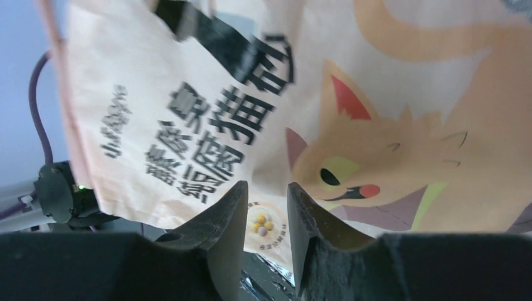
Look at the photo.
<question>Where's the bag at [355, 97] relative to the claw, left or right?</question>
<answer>From what I can see, right.</answer>
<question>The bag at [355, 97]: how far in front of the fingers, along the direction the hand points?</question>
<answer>Still 1.4 in.</answer>
